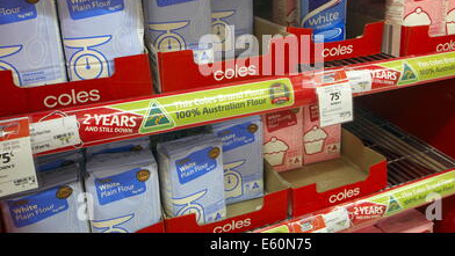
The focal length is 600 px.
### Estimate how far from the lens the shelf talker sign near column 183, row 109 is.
87.0 cm.

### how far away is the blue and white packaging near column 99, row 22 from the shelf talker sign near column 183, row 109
approx 17.1 cm

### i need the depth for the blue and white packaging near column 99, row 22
The depth is 85.1 cm.

